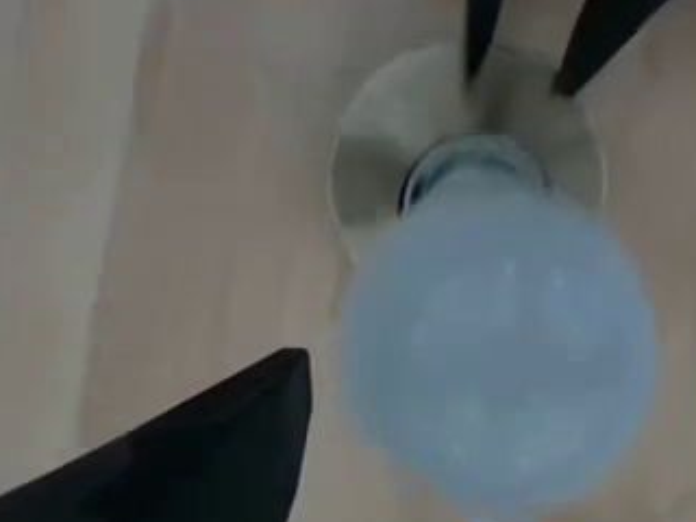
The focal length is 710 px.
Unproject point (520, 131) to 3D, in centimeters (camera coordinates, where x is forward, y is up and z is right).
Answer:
(25.0, 4.7, 6.3)

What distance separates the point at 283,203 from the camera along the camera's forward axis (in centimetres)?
26.9

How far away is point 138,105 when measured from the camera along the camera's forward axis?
26.8 centimetres

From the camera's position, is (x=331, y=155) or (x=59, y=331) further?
(x=59, y=331)

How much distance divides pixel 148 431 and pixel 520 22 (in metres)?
0.208

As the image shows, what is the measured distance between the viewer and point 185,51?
0.857 feet

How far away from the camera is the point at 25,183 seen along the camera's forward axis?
0.280 meters

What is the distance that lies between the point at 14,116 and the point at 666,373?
0.262m

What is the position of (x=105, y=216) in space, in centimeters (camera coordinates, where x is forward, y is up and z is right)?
(27.9, 1.7, -8.8)

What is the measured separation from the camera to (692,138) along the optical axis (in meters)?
0.243

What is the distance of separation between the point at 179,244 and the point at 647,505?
0.697 ft

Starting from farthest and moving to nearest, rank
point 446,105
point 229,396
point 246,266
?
1. point 246,266
2. point 446,105
3. point 229,396

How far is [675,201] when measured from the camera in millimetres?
249

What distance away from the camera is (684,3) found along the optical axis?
234 millimetres

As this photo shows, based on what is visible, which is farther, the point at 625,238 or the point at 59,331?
the point at 59,331

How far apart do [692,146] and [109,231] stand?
21.8 cm

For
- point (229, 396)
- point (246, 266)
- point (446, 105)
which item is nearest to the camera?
point (229, 396)

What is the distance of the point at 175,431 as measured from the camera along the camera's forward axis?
0.080 metres

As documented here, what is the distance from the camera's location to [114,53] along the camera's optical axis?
0.265 m

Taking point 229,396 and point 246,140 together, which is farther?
point 246,140

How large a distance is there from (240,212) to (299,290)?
0.036 m

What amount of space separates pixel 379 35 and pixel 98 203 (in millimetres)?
121

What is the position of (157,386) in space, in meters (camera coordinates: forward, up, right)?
(0.291, -0.049, -0.073)
